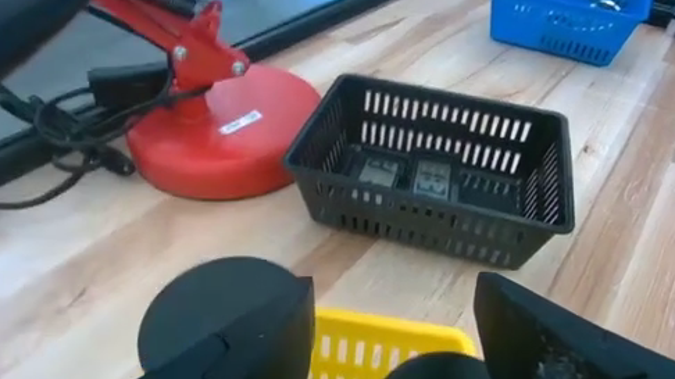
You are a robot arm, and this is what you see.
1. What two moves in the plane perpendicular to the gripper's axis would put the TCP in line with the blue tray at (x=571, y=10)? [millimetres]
Go 200 mm right and 94 mm up.
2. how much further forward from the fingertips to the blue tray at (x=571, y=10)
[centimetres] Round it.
39 cm forward.
